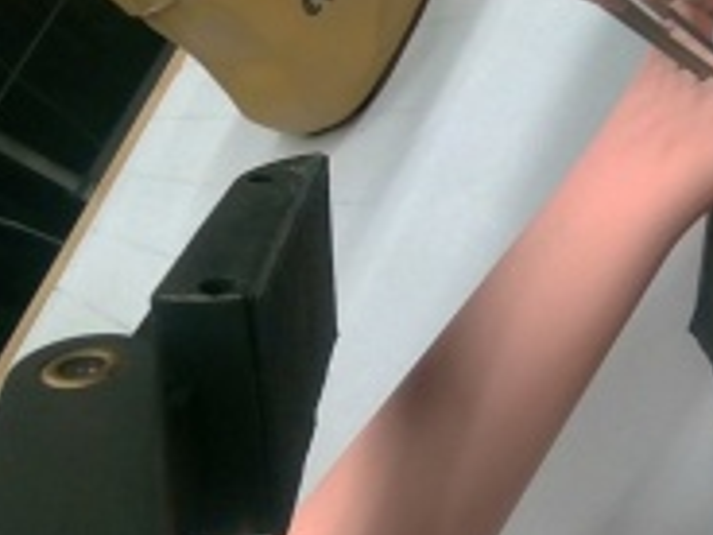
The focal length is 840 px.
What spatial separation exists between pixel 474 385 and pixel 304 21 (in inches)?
6.50

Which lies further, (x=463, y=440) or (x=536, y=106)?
(x=536, y=106)

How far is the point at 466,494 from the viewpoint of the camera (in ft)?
0.314

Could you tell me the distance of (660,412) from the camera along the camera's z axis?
129mm

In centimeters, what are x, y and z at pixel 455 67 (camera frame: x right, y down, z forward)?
(2.8, -5.4, 22.8)

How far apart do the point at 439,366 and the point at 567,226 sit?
0.076ft

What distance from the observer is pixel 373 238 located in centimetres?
22.1

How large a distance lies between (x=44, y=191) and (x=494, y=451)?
5.440ft

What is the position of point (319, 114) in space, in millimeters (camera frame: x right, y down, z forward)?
(-10, -46, 256)

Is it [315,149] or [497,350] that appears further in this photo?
[315,149]

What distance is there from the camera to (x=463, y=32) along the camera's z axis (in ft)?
0.771

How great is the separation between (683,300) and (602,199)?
0.046 metres

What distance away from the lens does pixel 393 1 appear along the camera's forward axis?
24.8cm

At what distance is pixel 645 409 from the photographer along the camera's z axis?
132 millimetres

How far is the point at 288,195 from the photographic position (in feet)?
0.346

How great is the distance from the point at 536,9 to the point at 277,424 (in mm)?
159

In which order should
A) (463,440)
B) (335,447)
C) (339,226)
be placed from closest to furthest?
(463,440)
(335,447)
(339,226)

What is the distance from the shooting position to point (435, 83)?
233 millimetres

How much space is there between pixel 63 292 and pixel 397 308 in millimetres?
244

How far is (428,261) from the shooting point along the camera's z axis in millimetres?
198

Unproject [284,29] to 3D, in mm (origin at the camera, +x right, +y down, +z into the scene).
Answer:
(-19, -66, 238)

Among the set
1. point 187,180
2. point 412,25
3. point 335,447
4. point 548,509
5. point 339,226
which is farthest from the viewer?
point 187,180

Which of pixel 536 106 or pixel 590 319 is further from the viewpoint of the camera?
pixel 536 106
